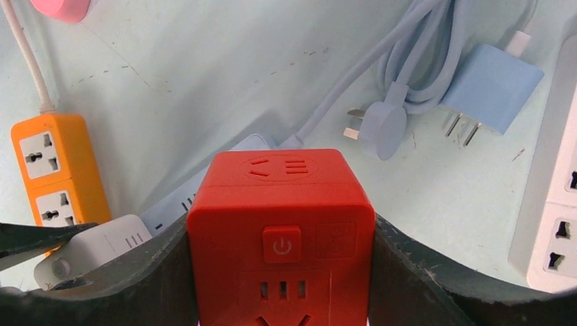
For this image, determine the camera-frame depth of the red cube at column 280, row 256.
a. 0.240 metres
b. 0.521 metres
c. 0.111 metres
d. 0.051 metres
c. 0.111 metres
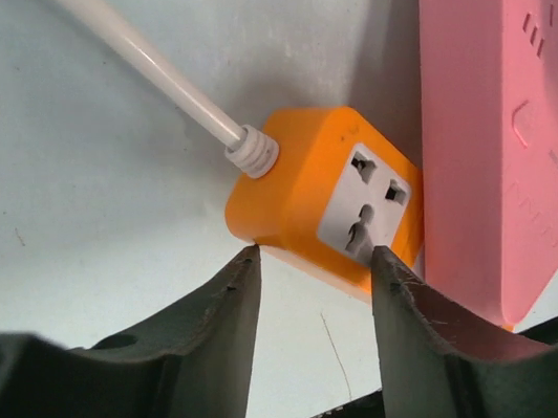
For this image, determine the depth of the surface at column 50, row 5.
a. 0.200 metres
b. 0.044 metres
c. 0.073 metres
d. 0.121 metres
d. 0.121 metres
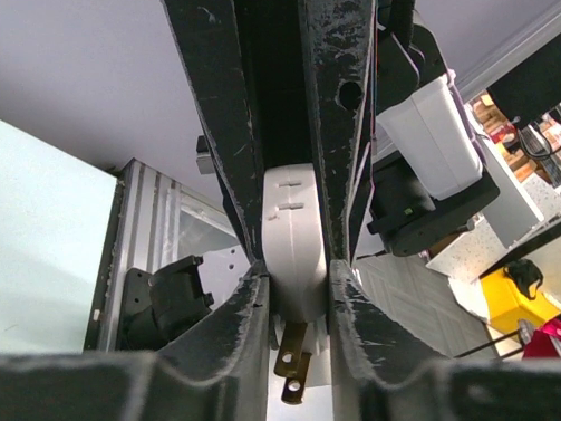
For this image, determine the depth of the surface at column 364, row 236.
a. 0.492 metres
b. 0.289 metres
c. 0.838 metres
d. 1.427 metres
a. 0.492 metres
